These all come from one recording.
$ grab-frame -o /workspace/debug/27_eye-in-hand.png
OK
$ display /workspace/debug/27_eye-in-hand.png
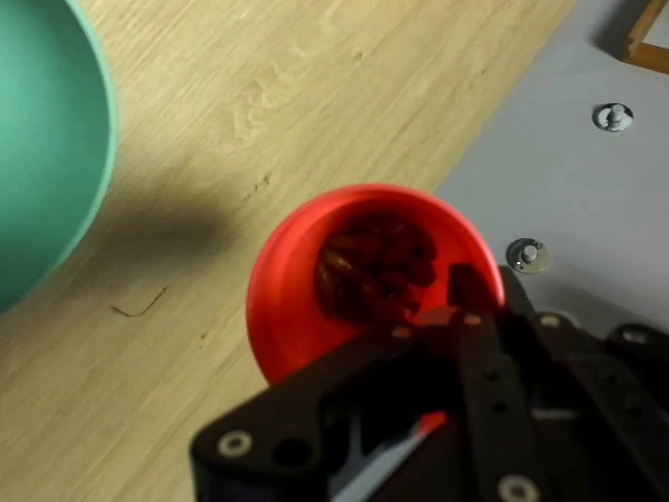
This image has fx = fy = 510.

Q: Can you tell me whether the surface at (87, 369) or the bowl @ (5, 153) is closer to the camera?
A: the bowl @ (5, 153)
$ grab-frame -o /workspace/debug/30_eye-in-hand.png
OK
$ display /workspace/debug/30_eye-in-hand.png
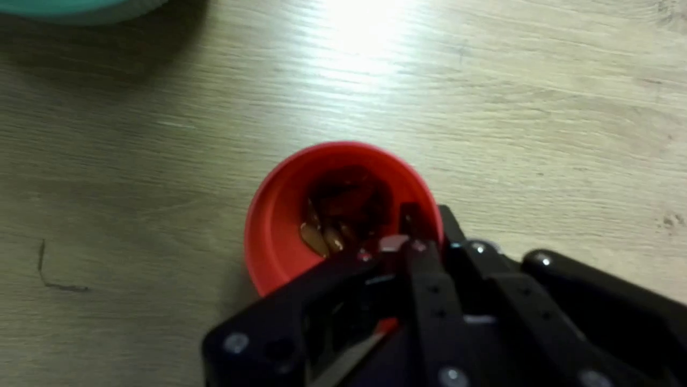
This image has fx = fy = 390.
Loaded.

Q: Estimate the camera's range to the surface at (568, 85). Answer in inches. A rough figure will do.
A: 11 inches
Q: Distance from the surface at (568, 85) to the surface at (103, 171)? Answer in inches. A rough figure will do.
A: 12 inches
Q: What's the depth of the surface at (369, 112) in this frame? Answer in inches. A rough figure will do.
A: 10 inches
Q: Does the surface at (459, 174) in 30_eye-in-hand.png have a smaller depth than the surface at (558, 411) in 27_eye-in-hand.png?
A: no
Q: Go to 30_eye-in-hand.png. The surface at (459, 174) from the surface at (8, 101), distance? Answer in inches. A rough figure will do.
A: 11 inches
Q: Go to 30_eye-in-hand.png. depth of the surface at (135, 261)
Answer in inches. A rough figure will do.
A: 9 inches
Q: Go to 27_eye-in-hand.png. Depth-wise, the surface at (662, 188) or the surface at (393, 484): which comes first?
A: the surface at (393, 484)
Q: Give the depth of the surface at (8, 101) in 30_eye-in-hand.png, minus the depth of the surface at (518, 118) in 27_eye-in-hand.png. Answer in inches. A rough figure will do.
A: -29 inches
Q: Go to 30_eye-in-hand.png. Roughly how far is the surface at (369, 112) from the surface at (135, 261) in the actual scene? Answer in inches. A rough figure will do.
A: 7 inches
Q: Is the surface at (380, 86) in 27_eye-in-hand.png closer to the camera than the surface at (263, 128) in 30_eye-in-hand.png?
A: no
